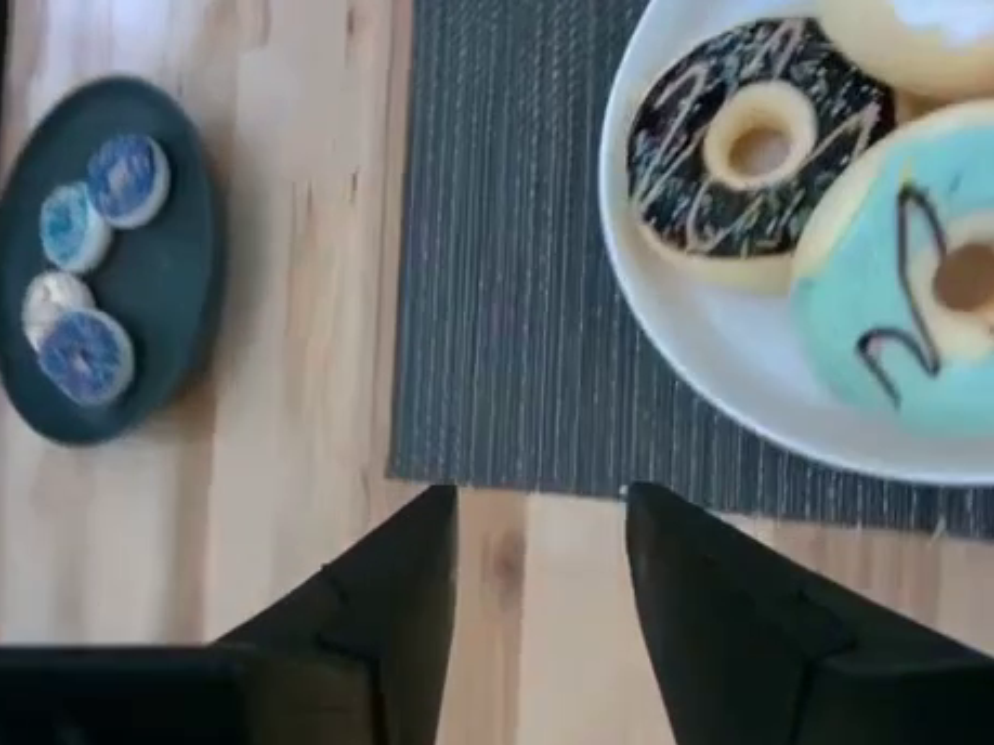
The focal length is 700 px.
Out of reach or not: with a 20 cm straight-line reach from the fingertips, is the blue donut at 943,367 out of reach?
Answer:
No.
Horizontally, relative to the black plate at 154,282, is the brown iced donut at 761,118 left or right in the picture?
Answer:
Right.
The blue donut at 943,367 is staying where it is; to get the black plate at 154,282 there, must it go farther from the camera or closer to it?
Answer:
Closer.
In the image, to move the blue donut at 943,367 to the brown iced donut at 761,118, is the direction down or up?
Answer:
Up.
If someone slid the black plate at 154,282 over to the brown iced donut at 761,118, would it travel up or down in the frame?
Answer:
Up.
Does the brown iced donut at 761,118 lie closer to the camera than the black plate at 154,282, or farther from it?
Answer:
Closer.
